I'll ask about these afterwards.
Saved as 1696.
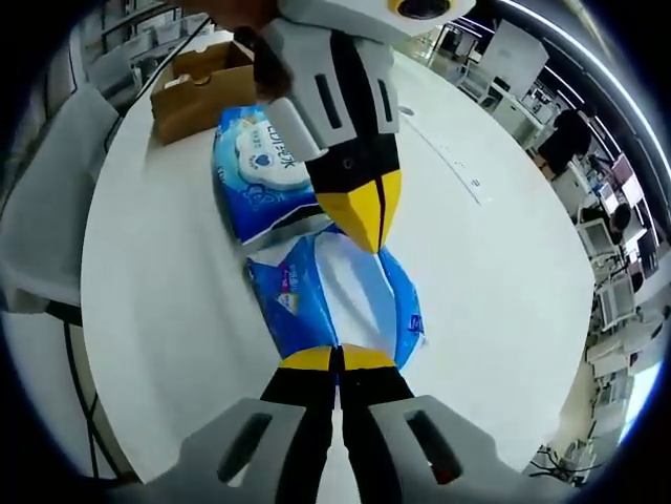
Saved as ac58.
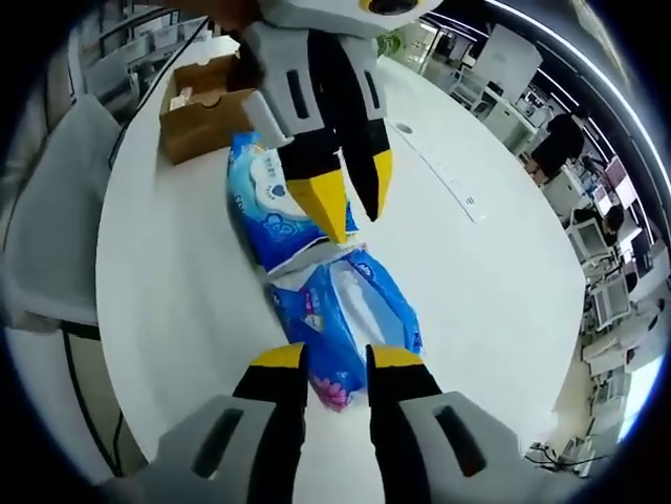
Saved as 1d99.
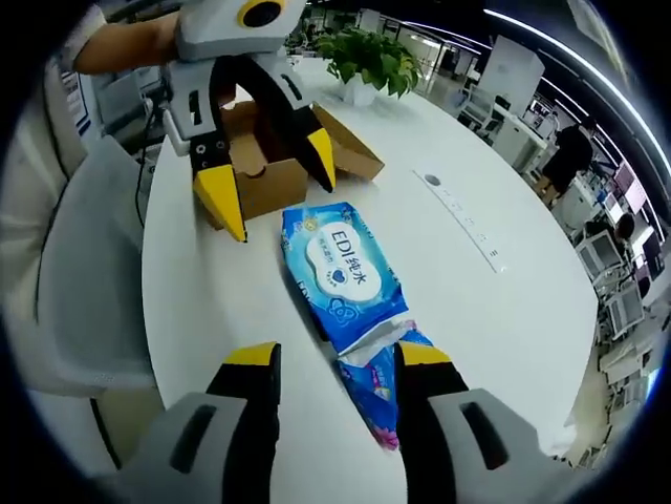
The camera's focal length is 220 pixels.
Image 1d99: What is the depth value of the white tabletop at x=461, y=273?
Close to 32.5 cm.
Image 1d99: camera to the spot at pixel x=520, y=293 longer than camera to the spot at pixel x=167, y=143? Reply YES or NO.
NO
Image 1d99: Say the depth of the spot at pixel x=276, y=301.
Estimated at 26.2 cm.
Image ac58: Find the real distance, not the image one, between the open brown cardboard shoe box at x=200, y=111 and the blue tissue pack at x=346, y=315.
It's about 30.1 cm.
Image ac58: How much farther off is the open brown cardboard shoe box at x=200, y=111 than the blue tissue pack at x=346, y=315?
5.6 cm behind.
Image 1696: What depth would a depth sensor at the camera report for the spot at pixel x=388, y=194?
I'd say 11.7 cm.
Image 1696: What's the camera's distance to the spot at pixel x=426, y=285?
Roughly 20.8 cm.
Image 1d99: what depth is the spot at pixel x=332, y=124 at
It's roughly 46.5 cm from the lens.
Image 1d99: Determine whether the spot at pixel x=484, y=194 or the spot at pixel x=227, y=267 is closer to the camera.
Closer: the spot at pixel x=227, y=267
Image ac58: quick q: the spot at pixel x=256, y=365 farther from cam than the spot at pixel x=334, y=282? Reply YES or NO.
NO
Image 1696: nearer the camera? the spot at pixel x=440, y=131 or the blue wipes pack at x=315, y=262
The blue wipes pack at x=315, y=262 is nearer.
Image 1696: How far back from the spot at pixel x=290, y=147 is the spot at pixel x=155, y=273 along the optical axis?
Roughly 7.3 cm.
